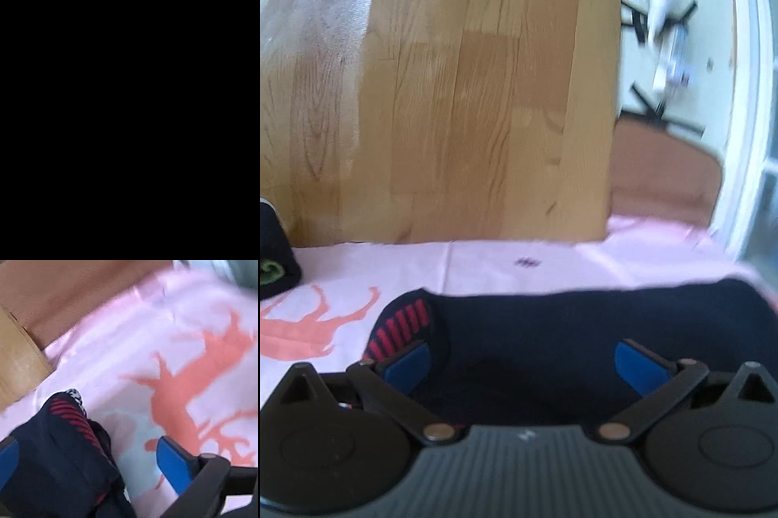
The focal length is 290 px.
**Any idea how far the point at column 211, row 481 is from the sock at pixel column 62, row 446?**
Estimated: 15.6 cm.

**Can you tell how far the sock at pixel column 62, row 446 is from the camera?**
Somewhere near 21.6 cm.

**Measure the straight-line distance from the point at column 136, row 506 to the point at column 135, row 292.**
Roughly 38.2 cm.

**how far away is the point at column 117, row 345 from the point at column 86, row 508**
roughly 31.6 cm

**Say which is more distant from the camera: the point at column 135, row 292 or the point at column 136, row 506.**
Farther: the point at column 135, row 292

